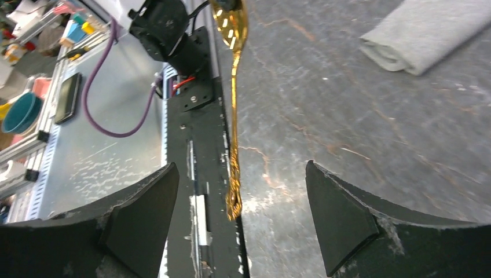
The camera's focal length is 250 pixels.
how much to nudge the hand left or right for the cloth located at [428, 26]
8.7 inches to the right
